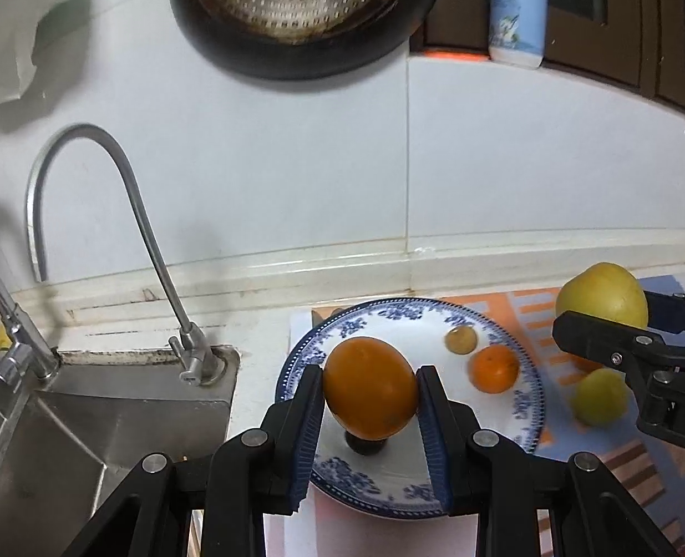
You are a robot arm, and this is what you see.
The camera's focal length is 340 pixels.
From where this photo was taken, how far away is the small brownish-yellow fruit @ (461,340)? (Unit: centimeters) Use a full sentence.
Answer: Relative to the camera, the small brownish-yellow fruit @ (461,340) sits at a depth of 28.2 cm.
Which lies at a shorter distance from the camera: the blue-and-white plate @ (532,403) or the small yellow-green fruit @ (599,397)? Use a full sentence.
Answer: In this photo, of the blue-and-white plate @ (532,403) and the small yellow-green fruit @ (599,397), the one closer to the camera is the small yellow-green fruit.
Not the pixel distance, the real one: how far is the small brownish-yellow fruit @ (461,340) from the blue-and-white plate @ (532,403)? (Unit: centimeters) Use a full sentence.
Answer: The estimated distance from the blue-and-white plate @ (532,403) to the small brownish-yellow fruit @ (461,340) is 8.4 cm.
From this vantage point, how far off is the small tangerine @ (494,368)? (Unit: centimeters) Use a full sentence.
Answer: The camera sees the small tangerine @ (494,368) at a depth of 23.6 cm.
